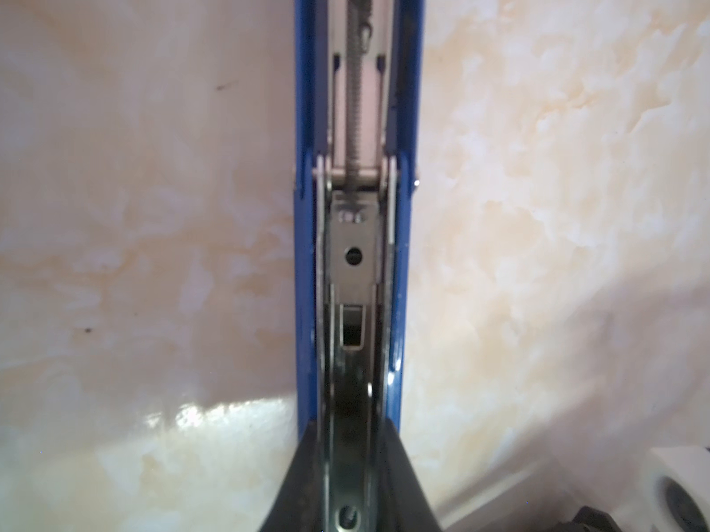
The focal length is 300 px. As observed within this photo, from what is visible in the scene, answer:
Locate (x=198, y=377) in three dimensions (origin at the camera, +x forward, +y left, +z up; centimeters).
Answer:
(9.3, 4.9, -3.3)

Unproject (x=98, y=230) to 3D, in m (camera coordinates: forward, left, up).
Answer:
(0.075, 0.066, 0.009)

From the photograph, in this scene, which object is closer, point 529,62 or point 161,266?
point 161,266

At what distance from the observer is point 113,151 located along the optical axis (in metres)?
0.07

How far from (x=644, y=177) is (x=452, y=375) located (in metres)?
0.13

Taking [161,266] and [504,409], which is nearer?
[161,266]

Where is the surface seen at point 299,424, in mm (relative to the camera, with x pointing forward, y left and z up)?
(106, 20, -53)

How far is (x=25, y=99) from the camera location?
0.06m

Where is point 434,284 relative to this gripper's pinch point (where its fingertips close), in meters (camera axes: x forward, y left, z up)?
(0.021, -0.033, 0.044)

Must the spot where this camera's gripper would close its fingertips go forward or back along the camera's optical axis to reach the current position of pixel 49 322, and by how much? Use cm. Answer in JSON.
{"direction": "back", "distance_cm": 1.9}

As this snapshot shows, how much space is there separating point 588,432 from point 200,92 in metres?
0.25

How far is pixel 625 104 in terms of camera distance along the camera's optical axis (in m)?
0.13

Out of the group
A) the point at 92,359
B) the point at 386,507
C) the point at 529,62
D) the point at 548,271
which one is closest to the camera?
the point at 386,507

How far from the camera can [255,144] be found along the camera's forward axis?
0.271ft

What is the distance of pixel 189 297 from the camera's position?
8.6 centimetres

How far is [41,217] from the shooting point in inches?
2.76

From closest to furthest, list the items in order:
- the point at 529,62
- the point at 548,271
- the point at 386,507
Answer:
the point at 386,507 < the point at 529,62 < the point at 548,271

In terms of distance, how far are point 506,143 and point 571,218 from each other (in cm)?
5.0

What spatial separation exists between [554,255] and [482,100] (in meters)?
0.07

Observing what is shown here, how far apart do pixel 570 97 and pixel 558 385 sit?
0.422ft

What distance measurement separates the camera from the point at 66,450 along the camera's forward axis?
0.277ft

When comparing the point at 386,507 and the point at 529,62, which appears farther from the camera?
the point at 529,62

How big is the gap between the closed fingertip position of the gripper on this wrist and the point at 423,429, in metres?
0.05

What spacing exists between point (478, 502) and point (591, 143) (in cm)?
17.1

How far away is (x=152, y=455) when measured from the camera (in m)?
0.09

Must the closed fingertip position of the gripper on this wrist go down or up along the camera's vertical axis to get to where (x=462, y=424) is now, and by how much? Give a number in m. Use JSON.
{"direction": "down", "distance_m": 0.019}

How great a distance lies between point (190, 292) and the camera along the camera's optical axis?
86mm
